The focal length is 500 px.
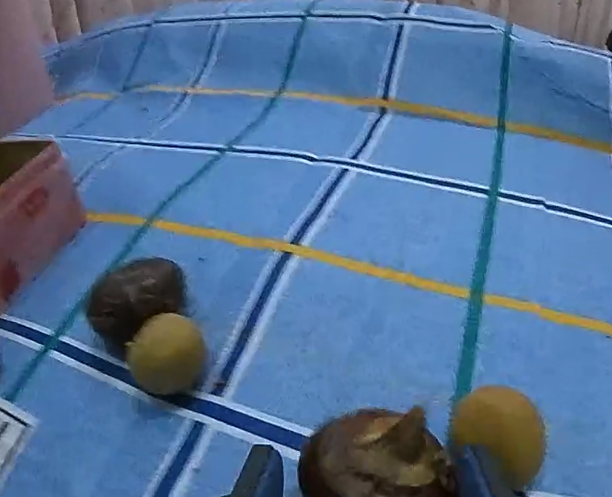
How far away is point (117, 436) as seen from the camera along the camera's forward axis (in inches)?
5.65

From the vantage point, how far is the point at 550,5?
1639 mm

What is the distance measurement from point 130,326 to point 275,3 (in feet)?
1.075

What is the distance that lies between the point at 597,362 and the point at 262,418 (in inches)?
4.61

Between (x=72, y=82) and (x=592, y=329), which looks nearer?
(x=592, y=329)

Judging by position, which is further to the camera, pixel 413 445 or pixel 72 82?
pixel 72 82

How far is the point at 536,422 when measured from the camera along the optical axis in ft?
0.376

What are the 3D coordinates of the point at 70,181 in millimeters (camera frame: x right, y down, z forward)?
(-122, -38, 235)

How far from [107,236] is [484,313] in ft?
0.582

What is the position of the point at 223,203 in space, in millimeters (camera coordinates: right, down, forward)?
(-41, -23, 243)

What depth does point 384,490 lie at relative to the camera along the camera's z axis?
0.099 m

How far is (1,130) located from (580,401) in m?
0.488

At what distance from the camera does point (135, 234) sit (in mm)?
230

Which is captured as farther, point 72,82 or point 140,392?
point 72,82

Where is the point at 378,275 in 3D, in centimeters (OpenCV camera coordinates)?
(2.8, 1.0, 19.2)

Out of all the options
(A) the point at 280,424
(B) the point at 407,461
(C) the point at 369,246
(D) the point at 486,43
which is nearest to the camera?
(B) the point at 407,461

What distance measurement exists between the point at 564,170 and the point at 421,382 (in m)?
0.173

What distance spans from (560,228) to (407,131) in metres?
0.116

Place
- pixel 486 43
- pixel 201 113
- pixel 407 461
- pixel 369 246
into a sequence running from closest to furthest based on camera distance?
1. pixel 407 461
2. pixel 369 246
3. pixel 486 43
4. pixel 201 113

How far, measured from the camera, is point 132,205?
0.253m

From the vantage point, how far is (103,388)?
0.159 metres

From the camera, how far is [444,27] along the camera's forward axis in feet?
1.041

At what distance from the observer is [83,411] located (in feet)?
0.498
